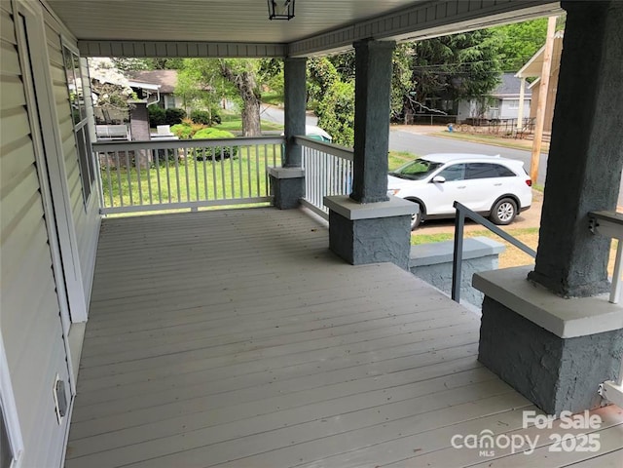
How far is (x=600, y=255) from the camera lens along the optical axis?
7.50 feet

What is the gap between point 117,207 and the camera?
6.13m

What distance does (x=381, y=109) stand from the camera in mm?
4270

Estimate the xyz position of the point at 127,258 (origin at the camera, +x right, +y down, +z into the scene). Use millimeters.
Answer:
(-1762, 237, 4641)

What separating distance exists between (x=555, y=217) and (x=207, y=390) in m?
1.96

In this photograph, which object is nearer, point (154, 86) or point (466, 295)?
point (466, 295)

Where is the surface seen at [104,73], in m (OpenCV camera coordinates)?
(-6.81, -5.27, 15.99)

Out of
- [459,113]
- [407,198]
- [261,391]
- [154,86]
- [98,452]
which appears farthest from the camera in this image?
[459,113]

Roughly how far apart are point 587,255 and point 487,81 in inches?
935

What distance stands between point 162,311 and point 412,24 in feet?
8.98

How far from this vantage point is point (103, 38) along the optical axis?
5.39 metres

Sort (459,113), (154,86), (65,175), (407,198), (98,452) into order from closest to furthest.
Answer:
(98,452) < (65,175) < (407,198) < (154,86) < (459,113)

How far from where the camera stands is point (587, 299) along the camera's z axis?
2291 millimetres

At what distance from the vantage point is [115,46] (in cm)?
556

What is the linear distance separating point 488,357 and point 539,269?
587mm

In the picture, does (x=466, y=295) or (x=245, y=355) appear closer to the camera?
(x=245, y=355)

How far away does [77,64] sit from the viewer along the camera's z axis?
5176 mm

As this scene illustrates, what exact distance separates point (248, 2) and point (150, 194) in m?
3.28

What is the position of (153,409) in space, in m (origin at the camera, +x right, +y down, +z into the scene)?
(-0.78, 0.86, 2.40)

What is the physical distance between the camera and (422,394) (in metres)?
2.51

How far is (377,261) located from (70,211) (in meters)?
2.57

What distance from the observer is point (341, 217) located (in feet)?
14.9
